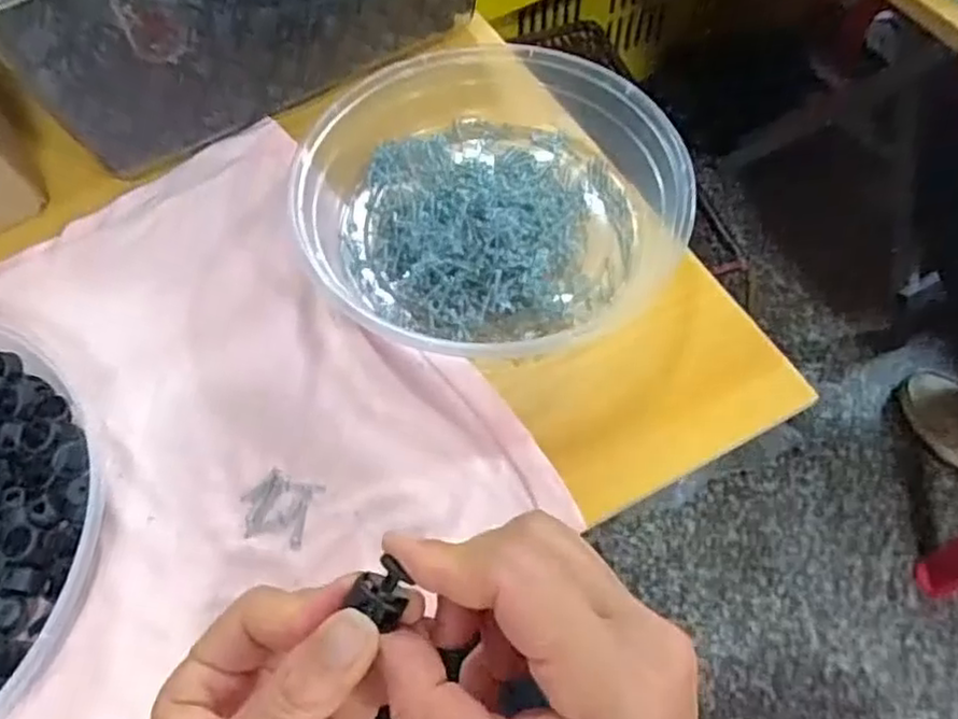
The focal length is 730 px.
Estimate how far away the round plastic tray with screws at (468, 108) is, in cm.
39.9
